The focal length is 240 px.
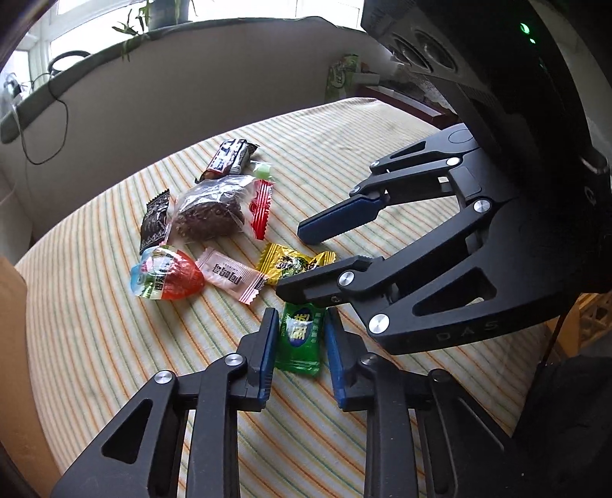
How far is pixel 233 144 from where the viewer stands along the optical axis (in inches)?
7.75

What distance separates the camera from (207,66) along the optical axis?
421mm

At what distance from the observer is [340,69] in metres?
0.65

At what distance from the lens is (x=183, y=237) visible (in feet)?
0.48

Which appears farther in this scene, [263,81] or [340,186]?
[263,81]

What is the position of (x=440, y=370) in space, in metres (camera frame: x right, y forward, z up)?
(0.050, 0.066, -0.042)

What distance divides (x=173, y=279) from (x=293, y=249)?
76 mm

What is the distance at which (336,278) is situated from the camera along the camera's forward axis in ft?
0.33

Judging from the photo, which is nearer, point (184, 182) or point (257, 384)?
point (257, 384)

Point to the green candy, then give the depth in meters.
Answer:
[300,339], 0.112 meters

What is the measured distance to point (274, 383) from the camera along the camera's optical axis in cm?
10.5

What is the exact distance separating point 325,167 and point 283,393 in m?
0.20

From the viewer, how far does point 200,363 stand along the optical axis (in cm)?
10.7

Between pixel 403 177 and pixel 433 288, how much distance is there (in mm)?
74

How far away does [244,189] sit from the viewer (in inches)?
6.11

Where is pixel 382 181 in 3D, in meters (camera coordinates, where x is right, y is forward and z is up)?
(0.044, 0.121, 0.040)

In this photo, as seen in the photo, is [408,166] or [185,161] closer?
[408,166]

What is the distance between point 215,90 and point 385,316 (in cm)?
68.0
